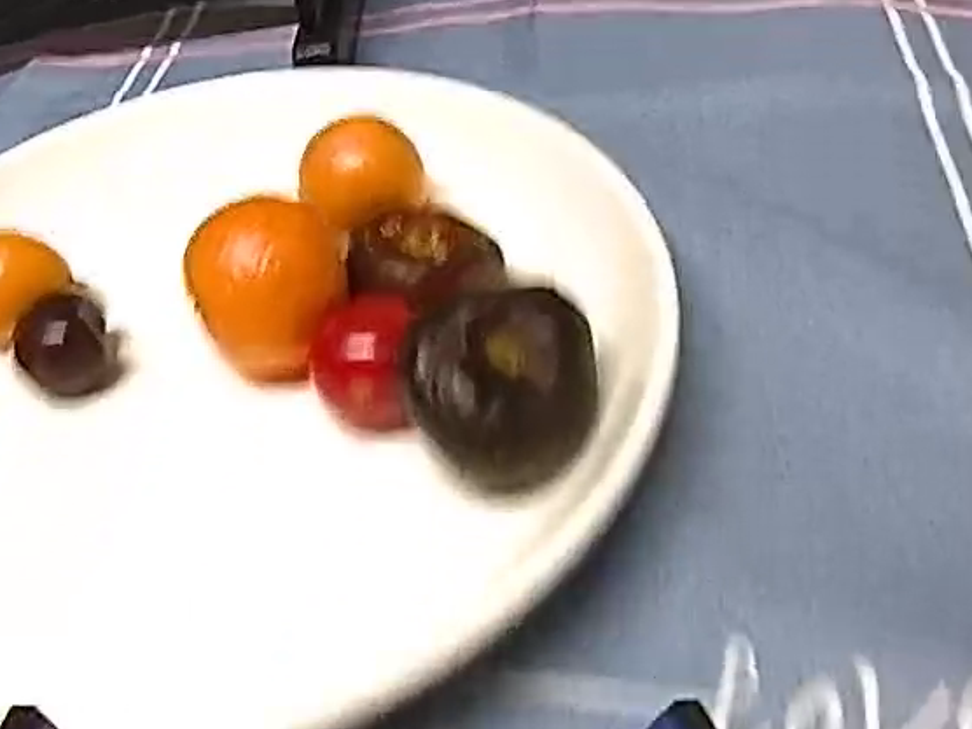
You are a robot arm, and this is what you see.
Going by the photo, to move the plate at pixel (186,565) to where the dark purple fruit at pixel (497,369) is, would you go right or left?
right
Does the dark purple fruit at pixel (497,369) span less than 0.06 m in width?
Yes
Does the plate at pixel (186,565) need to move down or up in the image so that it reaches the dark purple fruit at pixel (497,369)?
up
